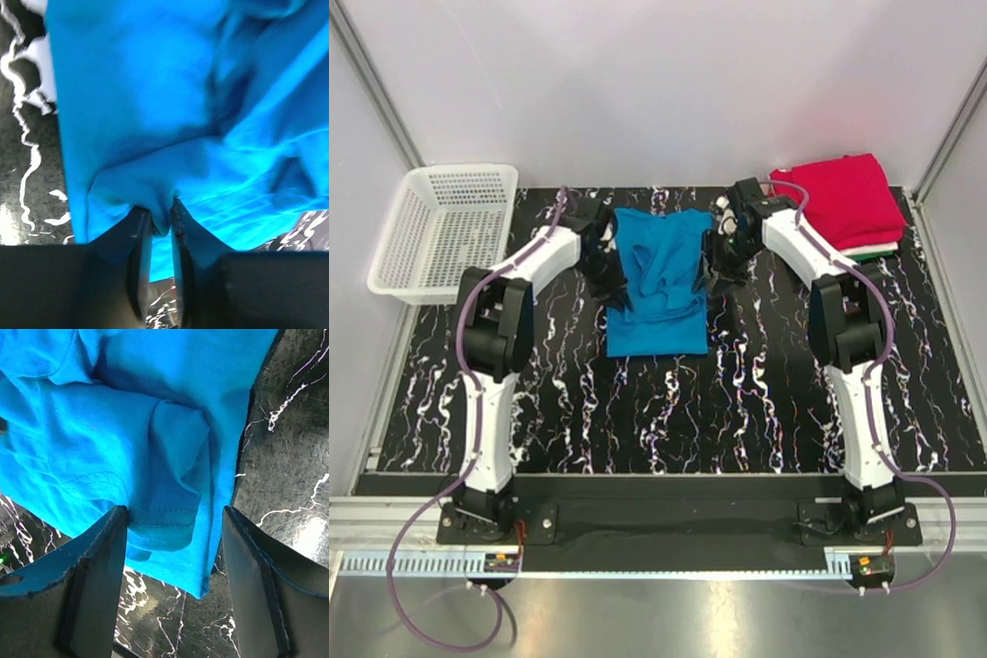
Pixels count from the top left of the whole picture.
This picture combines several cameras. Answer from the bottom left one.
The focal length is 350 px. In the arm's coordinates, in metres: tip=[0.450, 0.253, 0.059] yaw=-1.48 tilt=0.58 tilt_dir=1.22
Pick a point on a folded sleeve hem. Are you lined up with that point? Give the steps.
Folded sleeve hem: pixel (172, 507)
Where the gripper would land: (188, 494)
Error right in the picture ≈ -0.004 m
Error up in the picture ≈ -0.005 m
Picture right, in the arm's axes = (cos(yaw), sin(yaw)) = (cos(-1.48), sin(-1.48)) = (0.091, -0.996)
Picture up, in the arm's axes = (-sin(yaw), cos(yaw)) = (0.996, 0.091)
Move = error right * picture right + error up * picture up = -0.004 * (0.091, -0.996) + (-0.005) * (0.996, 0.091) = (-0.005, 0.004) m
New position = tip + move = (0.450, 0.253) + (-0.005, 0.004) = (0.445, 0.257) m
Distance to move = sqrt((-0.005)^2 + 0.004^2) = 0.006 m
Lined up (within 0.02 m)? 0.006 < 0.02, so yes
